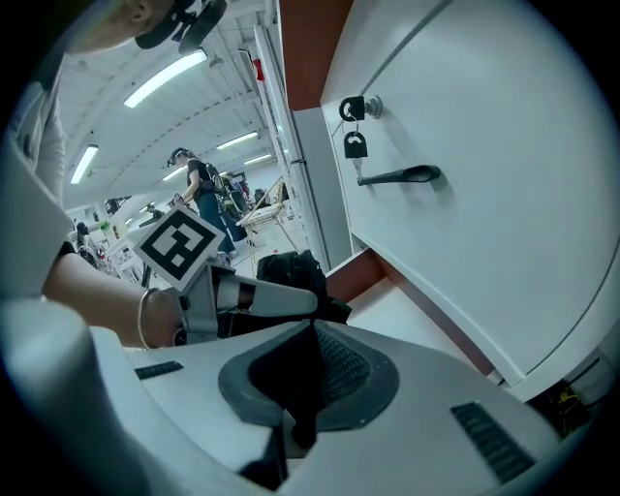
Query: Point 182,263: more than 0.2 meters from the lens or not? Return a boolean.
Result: False
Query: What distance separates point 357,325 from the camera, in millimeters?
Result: 274 millimeters.
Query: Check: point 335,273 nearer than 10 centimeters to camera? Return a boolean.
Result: False
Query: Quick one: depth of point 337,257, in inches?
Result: 28.5 inches.
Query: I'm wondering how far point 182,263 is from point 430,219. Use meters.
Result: 0.196 meters.
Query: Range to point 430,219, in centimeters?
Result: 9.1 centimeters.
